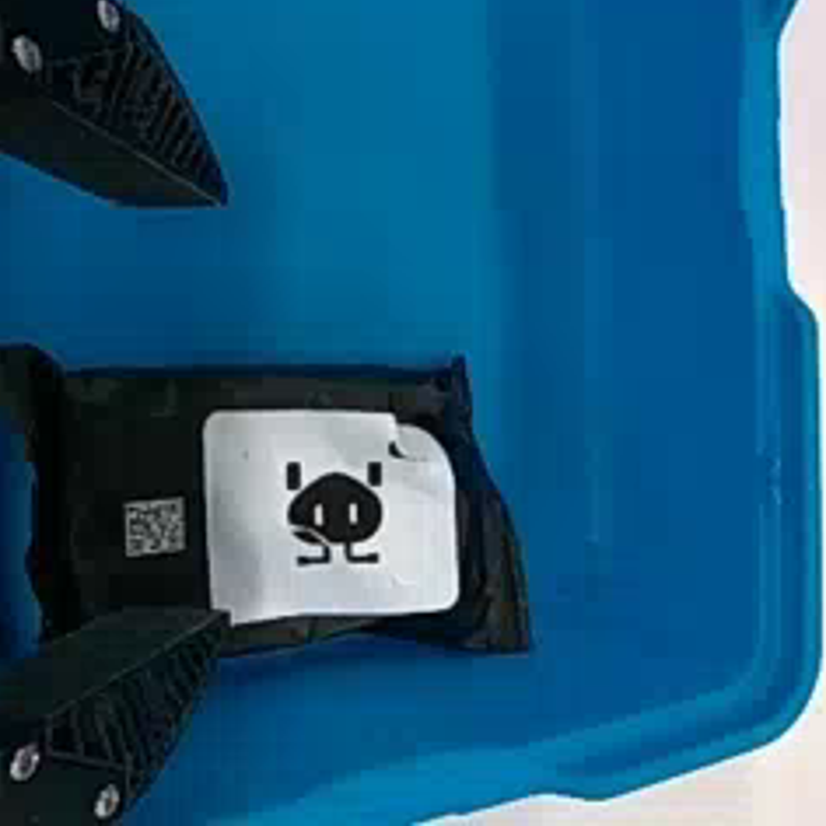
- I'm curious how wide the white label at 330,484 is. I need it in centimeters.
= 6.4
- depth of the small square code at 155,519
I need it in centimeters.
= 18.9
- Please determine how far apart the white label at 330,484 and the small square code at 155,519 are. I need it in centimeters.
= 4.4
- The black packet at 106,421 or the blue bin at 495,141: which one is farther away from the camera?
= blue bin
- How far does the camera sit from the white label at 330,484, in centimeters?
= 20.2
